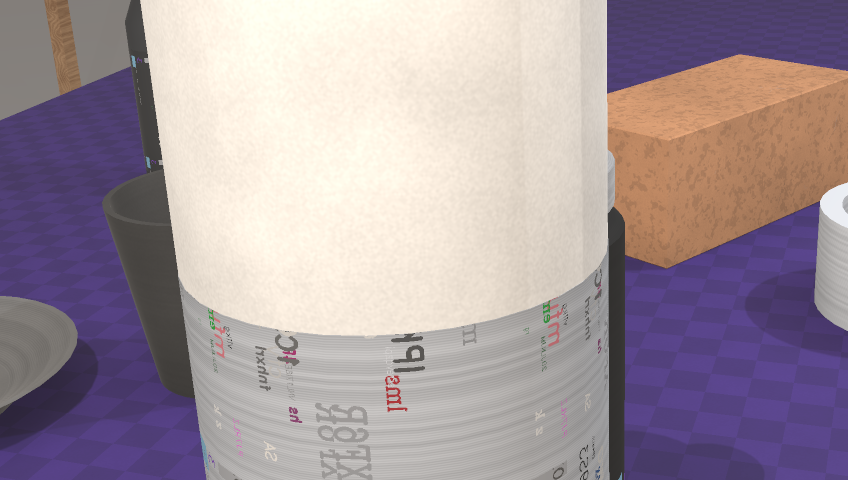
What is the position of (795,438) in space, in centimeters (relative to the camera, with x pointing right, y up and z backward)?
(14.2, -7.6, -46.9)

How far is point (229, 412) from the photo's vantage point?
23.4 centimetres

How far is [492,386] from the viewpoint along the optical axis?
0.725ft

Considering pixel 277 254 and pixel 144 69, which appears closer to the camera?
pixel 277 254

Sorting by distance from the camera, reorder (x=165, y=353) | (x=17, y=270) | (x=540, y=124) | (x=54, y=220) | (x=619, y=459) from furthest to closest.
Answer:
(x=54, y=220) → (x=17, y=270) → (x=165, y=353) → (x=619, y=459) → (x=540, y=124)

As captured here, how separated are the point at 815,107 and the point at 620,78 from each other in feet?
1.108

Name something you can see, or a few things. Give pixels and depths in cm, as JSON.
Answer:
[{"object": "box", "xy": [723, 152], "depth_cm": 63.7}]

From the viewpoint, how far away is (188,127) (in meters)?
0.215

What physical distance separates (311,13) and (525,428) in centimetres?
8.6

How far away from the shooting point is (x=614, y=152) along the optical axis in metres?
0.636

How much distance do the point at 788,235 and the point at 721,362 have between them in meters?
0.160

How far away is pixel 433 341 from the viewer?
0.704 feet

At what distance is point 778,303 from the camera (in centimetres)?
58.4

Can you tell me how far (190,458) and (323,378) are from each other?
0.280 meters

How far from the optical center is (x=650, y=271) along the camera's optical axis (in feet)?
2.064

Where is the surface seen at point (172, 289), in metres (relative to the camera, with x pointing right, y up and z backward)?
(-0.102, -0.020, -0.500)

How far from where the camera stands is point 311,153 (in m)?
0.203

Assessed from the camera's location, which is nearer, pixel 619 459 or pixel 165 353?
pixel 619 459
